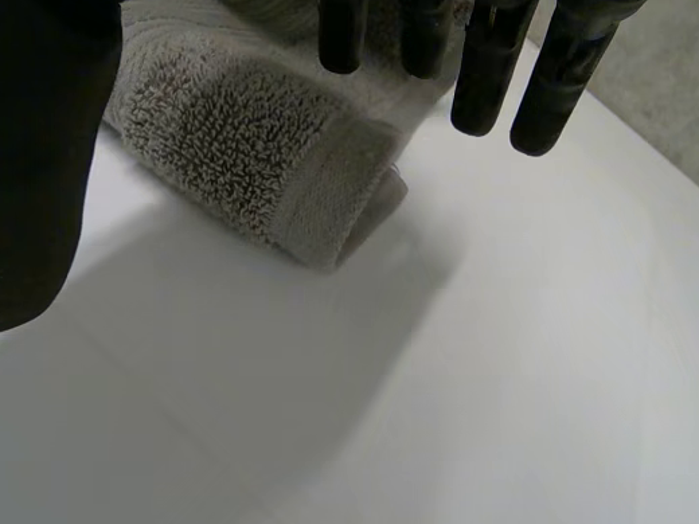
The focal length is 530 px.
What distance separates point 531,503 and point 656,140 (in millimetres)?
483

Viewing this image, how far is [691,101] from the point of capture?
512 mm

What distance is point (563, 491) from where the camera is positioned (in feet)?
0.622

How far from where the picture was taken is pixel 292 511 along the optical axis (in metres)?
0.136

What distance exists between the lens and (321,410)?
15.7 centimetres

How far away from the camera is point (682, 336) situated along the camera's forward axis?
1.021ft

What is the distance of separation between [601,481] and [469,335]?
0.072 m

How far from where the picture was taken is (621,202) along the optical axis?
38.9 centimetres

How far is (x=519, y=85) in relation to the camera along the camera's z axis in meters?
0.442

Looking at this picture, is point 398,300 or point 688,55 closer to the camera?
point 398,300

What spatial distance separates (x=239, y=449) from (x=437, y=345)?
0.285 ft

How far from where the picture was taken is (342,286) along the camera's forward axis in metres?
0.189

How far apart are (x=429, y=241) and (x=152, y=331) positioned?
128mm

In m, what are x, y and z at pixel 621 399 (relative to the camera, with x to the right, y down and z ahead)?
(0.120, 0.061, 0.240)

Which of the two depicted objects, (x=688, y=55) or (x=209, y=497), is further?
(x=688, y=55)

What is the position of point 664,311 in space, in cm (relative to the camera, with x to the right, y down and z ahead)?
(18.4, 2.9, 31.8)

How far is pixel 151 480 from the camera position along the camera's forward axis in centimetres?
12.4

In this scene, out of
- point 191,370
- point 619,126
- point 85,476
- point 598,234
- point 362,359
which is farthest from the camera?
point 619,126

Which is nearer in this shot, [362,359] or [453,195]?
[362,359]

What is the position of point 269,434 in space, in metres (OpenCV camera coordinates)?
(-0.022, 0.047, 0.144)

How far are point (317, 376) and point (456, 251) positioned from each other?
10.1 cm

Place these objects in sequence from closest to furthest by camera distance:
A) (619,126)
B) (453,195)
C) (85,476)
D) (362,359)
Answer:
(85,476) → (362,359) → (453,195) → (619,126)

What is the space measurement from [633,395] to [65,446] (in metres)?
0.235
